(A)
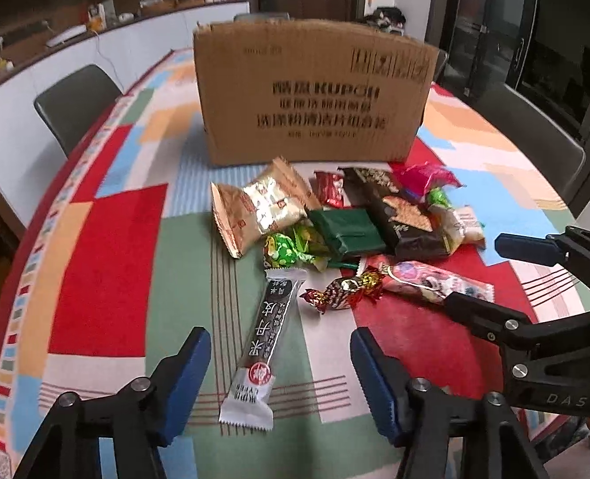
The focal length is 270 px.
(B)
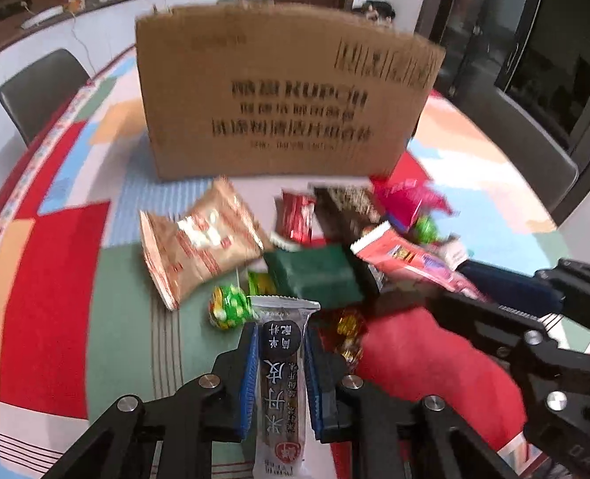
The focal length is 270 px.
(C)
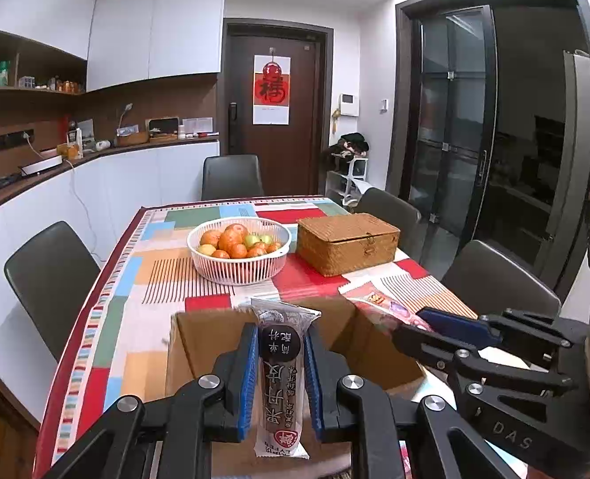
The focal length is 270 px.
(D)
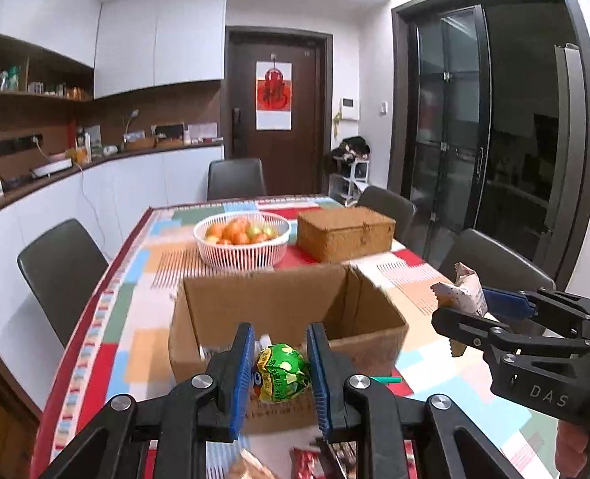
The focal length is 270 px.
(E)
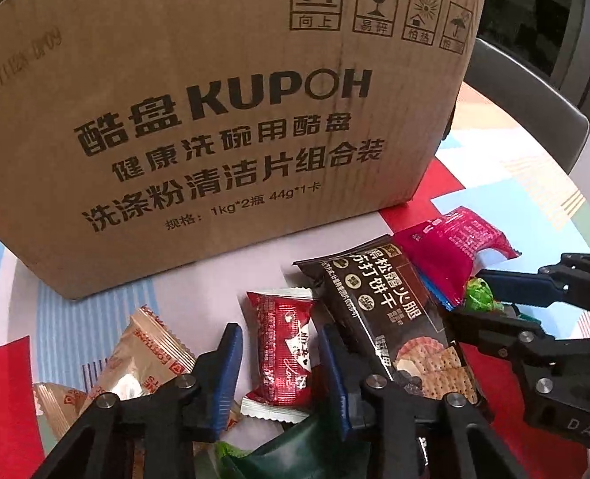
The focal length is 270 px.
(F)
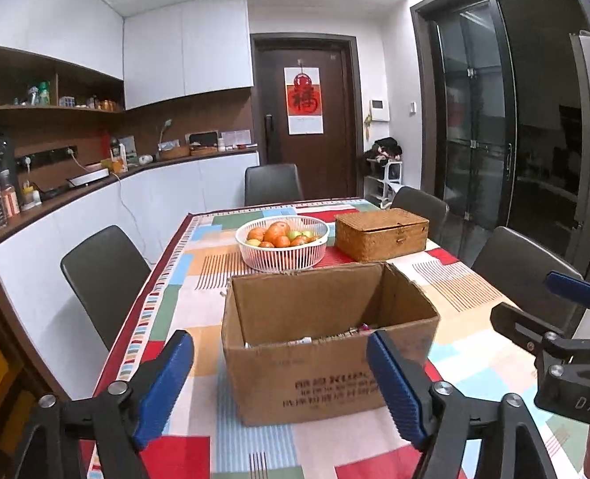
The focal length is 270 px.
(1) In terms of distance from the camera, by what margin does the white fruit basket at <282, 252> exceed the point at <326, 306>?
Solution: 24.0 centimeters farther.
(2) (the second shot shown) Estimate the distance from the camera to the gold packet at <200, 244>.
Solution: Its depth is about 15.8 centimeters.
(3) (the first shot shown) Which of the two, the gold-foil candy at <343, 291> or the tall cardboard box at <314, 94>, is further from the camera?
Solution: The tall cardboard box.
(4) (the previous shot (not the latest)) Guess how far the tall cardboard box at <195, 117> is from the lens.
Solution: Approximately 7.7 centimeters.
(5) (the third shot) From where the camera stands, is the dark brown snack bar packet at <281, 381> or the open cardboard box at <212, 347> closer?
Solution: The dark brown snack bar packet is closer to the camera.
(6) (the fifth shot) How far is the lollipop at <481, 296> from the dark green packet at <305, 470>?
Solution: ~11.5 centimeters
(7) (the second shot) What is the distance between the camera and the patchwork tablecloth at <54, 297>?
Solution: 14.3 centimeters.
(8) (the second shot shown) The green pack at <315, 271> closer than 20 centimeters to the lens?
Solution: yep
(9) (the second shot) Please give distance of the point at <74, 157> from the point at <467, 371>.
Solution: The distance is about 45.9 centimeters.
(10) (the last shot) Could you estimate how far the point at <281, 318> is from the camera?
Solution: 39.4 centimeters from the camera.
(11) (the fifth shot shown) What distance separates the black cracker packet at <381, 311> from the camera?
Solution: Estimated at 11.3 centimeters.
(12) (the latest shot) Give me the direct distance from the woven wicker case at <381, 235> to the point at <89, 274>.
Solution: About 88.0 centimeters apart.
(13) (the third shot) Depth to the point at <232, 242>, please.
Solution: Depth: 64.6 centimeters.
